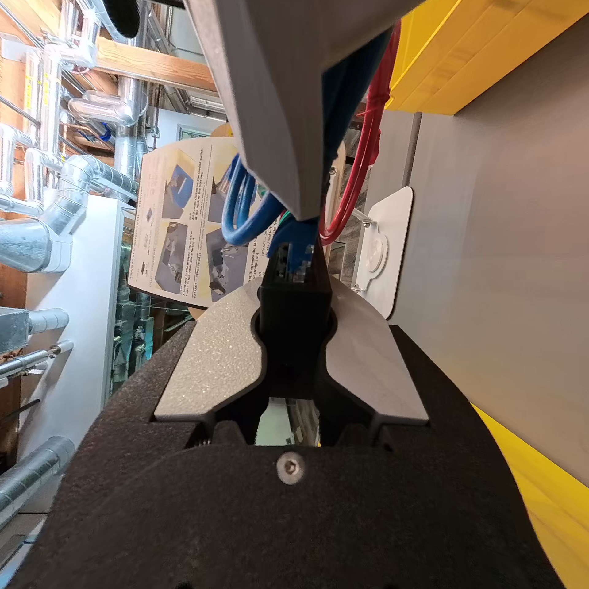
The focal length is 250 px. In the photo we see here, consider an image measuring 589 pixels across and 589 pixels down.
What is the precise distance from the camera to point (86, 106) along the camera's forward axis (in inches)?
99.69

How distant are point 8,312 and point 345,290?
2817 mm

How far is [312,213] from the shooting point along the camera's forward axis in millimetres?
69

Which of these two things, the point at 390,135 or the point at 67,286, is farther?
the point at 67,286

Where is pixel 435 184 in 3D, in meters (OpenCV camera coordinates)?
(0.196, -0.153, 0.344)

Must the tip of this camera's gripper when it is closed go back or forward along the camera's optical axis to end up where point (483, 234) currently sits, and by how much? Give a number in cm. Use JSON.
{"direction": "forward", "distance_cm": 11.3}

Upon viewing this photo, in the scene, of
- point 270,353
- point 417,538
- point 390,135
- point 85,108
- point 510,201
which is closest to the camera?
point 417,538

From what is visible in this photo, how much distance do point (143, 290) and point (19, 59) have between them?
3.51 meters

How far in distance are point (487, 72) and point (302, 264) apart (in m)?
0.33

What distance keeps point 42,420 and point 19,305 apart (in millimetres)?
1194

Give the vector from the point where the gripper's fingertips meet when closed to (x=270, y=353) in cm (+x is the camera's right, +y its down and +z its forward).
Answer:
(-0.8, 3.1, -4.9)

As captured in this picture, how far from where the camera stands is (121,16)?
139.1 cm

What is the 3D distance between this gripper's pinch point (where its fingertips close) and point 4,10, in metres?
3.57

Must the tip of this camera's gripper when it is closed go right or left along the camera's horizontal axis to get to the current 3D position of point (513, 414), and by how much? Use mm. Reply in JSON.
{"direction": "right", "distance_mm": 182}

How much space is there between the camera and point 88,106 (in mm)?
2533

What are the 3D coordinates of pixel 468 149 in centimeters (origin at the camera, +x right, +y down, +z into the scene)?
(20.6, -17.2, 29.2)

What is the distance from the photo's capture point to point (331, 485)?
4.7cm

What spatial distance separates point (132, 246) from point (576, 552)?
2.253 ft

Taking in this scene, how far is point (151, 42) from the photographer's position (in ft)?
9.25

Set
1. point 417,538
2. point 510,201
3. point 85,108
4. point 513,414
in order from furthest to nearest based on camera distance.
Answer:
point 85,108 > point 510,201 > point 513,414 > point 417,538

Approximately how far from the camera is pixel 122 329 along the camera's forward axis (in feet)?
10.98

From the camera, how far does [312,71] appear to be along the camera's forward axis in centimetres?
4.5

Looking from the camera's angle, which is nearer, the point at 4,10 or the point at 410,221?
the point at 410,221

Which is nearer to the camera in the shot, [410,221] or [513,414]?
[513,414]

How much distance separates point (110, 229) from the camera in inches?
97.38

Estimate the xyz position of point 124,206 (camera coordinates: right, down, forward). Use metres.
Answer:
(-1.752, -0.902, 2.545)

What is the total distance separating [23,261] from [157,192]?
248.5cm
